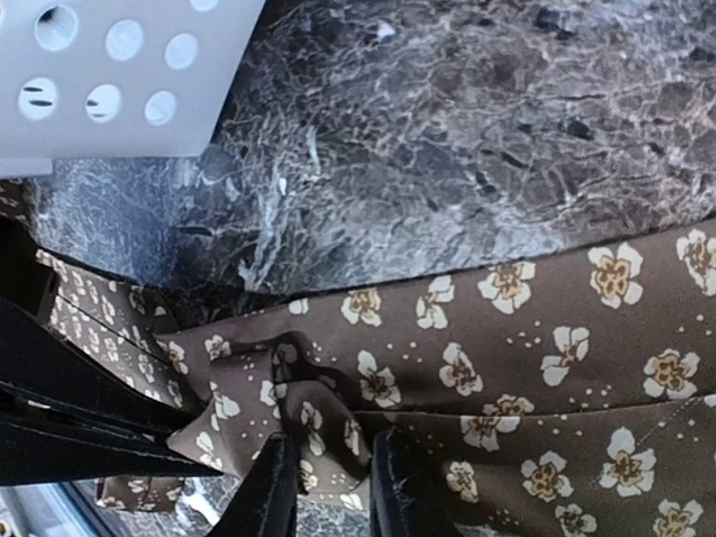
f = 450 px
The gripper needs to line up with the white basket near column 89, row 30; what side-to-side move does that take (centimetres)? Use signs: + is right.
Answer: -4.8
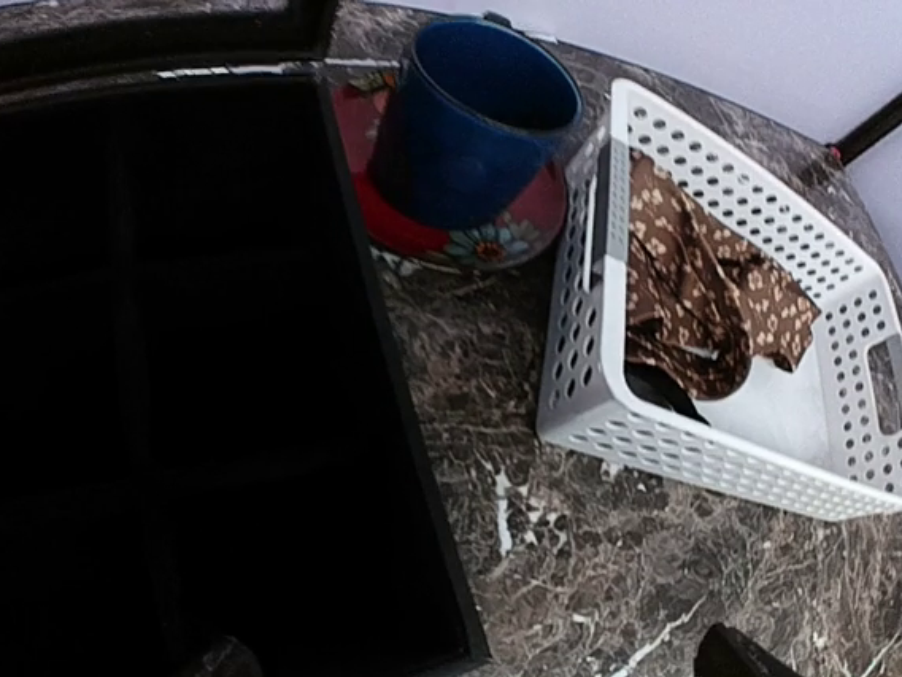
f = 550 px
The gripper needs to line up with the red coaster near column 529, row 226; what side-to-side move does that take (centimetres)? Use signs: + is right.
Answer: 3.2
